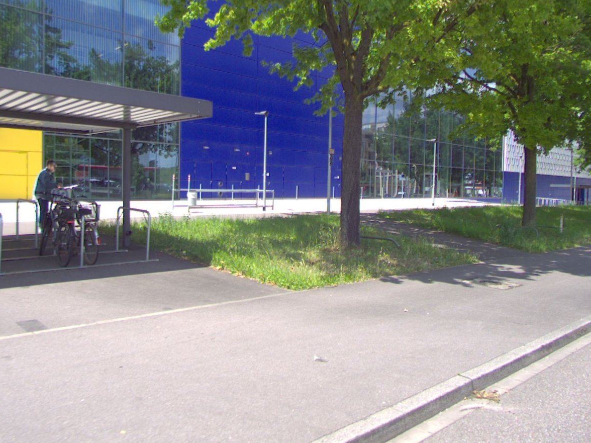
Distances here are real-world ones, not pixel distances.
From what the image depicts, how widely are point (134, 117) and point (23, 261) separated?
3118mm

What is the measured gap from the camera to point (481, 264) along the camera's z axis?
34.7 ft

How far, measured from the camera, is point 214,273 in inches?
303

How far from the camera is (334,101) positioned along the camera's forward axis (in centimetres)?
1256

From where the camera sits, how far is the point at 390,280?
8.23 metres

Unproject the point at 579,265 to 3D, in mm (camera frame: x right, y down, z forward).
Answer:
(6089, 891, 11456)

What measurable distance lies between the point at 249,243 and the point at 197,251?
249cm

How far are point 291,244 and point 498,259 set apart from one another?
4.68 metres

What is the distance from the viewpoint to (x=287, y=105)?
32.4 meters

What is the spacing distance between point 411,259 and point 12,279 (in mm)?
7394

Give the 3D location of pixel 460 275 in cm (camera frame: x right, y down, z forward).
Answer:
(286, 90, 904)

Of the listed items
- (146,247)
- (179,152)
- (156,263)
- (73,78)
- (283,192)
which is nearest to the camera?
(73,78)

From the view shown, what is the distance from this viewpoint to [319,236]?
1325 centimetres

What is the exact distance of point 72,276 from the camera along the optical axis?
268 inches

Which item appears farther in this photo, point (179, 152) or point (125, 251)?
point (179, 152)

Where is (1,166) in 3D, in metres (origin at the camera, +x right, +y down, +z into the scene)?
(-12.71, -2.27, 20.06)

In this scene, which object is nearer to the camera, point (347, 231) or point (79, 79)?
point (79, 79)

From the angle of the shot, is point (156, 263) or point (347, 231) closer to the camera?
point (156, 263)

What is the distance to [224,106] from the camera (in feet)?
93.3

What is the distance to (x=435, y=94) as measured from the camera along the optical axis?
19316mm

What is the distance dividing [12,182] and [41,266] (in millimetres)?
15565

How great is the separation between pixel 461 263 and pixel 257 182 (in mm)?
21206

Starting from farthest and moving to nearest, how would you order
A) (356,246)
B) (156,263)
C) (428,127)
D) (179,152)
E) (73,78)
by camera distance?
(428,127) > (179,152) > (356,246) > (156,263) > (73,78)
